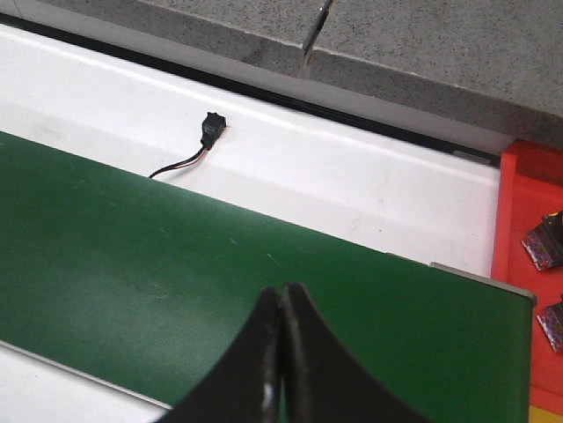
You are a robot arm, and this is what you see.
Does the red tray at (530, 194) appear on the right-hand side relative to the gripper? Yes or no?
Answer:
Yes.
Does the black connector at (214, 125) appear on the right-hand side relative to the gripper? Yes or no?
Answer:
No.
Does the TCP fall short of the red tray at (530, 194) after 7.4 in along its heading? Yes or no?
Answer:
Yes.
